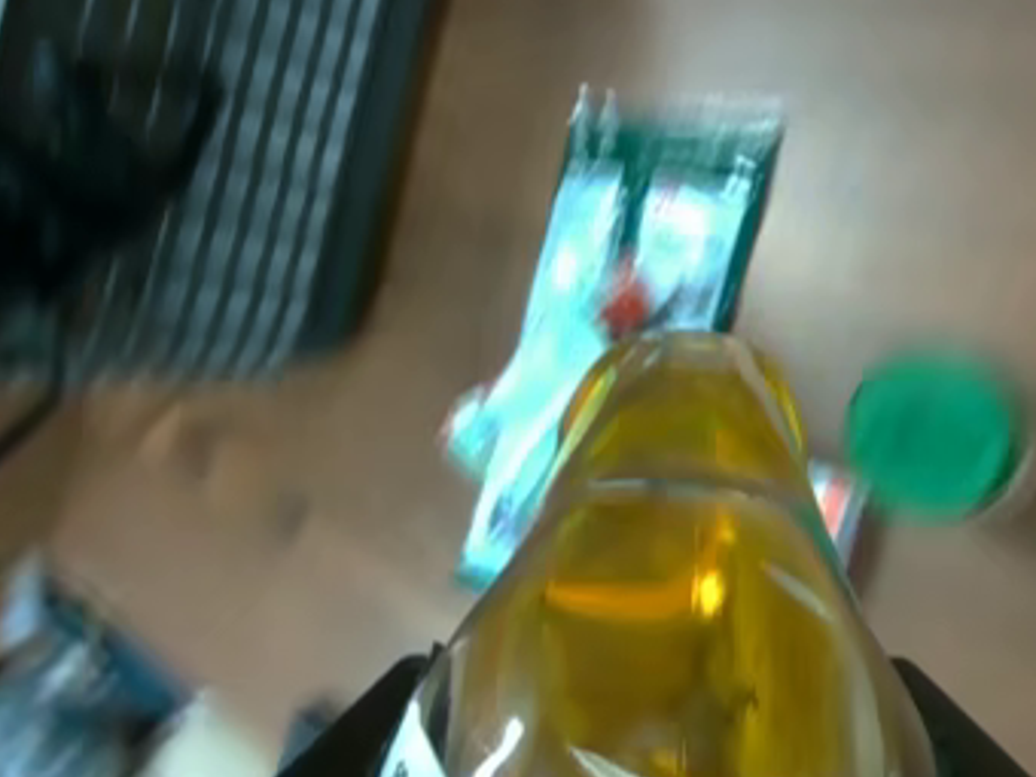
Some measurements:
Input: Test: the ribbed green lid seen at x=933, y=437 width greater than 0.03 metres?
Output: Yes.
